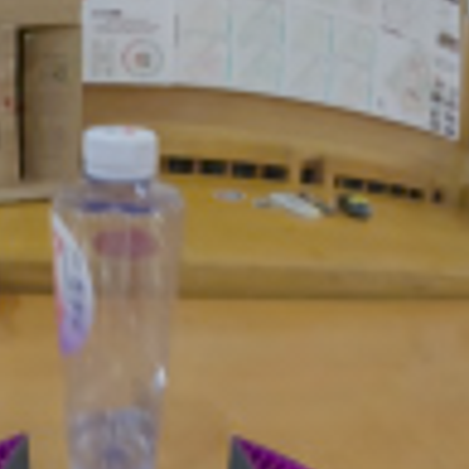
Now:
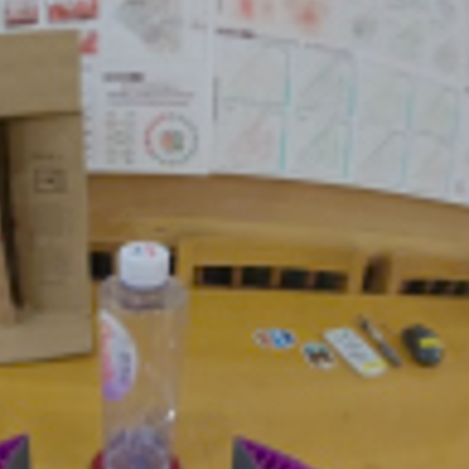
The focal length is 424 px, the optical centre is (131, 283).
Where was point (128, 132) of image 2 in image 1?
[109, 53]
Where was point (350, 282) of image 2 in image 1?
[291, 174]
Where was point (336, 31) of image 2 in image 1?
out of view
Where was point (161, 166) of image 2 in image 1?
[134, 78]
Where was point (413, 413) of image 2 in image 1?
[347, 235]
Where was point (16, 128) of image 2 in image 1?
[31, 37]
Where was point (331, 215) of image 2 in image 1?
[270, 121]
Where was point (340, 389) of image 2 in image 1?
[284, 219]
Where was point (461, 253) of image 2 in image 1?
[390, 161]
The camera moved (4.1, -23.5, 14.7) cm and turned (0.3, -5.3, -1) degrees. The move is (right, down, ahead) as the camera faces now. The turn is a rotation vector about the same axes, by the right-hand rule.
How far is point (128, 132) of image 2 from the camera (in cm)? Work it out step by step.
In image 1: (109, 53)
Lens distortion: too large to triangulate
Estimated depth ≈ 65.4 cm
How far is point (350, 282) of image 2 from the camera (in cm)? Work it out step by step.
In image 1: (291, 174)
Lens distortion: too large to triangulate
Estimated depth ≈ 72.2 cm
